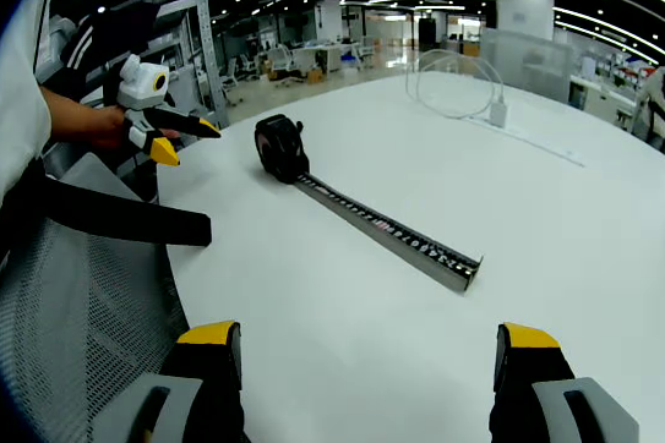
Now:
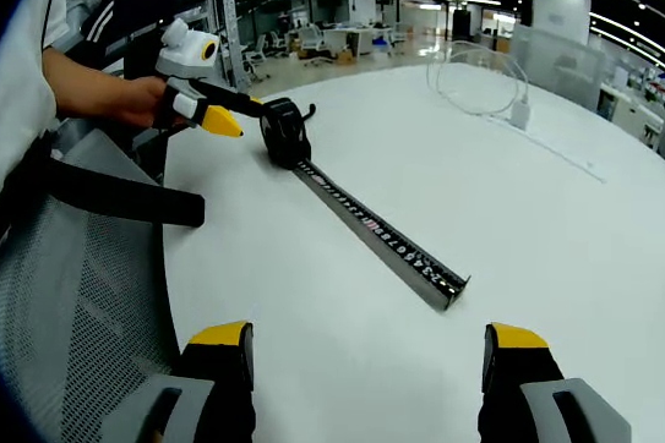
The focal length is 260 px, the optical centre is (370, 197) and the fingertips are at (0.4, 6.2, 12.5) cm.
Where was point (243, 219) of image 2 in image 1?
[253, 234]
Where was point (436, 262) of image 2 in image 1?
[449, 250]
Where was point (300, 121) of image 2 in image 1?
[298, 136]
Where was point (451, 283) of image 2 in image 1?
[467, 265]
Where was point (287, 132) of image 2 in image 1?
[286, 148]
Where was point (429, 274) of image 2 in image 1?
[445, 261]
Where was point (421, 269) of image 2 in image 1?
[437, 258]
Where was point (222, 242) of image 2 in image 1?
[231, 259]
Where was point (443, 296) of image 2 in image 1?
[462, 278]
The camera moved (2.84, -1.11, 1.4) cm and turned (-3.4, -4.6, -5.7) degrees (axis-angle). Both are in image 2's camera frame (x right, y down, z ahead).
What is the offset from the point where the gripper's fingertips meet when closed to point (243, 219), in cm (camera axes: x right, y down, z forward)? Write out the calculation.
Same point in image 1: (253, 234)
Lens distortion: small
Without the rotation = (253, 234) rotated by (3.4, 4.6, 5.7) degrees = (276, 207)
Parallax in x = 276 − 243 = 33 px
Pixels from centre = 276 − 370 = -94 px
Depth = (focal length × move right − pixels from centre × move ahead) ÷ parallax = (260 × 2.84 − (-94) × 1.4) ÷ 33 = (738.4 − (-131.6)) ÷ 33 = 870 ÷ 33 = 26.4 cm
Right of the camera ≈ -14.3 cm
Down from the camera ≈ 2.5 cm
Offset = (right, down, depth) − fingertips = (-14.3, 2.5, 26.4) − (0.4, 6.2, 12.5) = (-14.7, -3.7, 13.9) cm
Between the fingers? no
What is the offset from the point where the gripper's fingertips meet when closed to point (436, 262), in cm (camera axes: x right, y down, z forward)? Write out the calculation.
Same point in image 1: (449, 250)
Lens distortion: small
Without the rotation = (449, 250) rotated by (3.4, 4.6, 5.7) degrees = (466, 244)
Parallax in x = 466 − 436 = 30 px
Pixels from centre = 466 − 370 = 96 px
Depth = (focal length × move right − pixels from centre × move ahead) ÷ parallax = (260 × 2.84 − 96 × 1.4) ÷ 30 = (738.4 − 134.4) ÷ 30 = 604 ÷ 30 = 20.1 cm
Right of the camera ≈ 5.3 cm
Down from the camera ≈ 5.3 cm
Offset = (right, down, depth) − fingertips = (5.3, 5.3, 20.1) − (0.4, 6.2, 12.5) = (4.9, -0.9, 7.6) cm
Between the fingers? no
